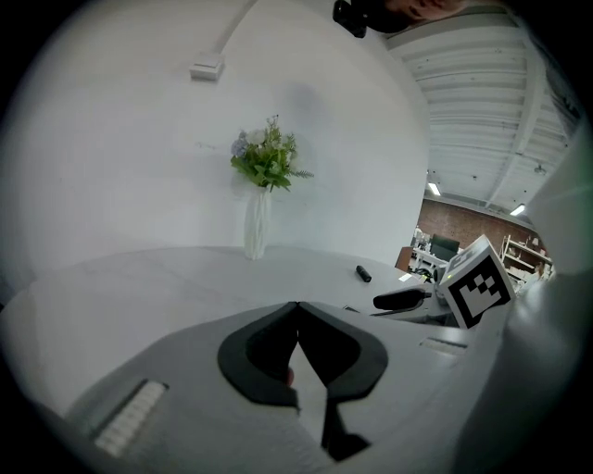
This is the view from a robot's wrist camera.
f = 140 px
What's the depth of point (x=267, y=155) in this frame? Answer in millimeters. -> Approx. 304 mm
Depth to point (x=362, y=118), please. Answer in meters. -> Approx. 0.538 m
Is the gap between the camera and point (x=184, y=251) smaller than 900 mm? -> Yes
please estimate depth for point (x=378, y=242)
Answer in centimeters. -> Approx. 91.2 cm
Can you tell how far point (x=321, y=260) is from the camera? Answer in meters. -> Approx. 0.492 m
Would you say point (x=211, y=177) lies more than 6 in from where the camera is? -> Yes
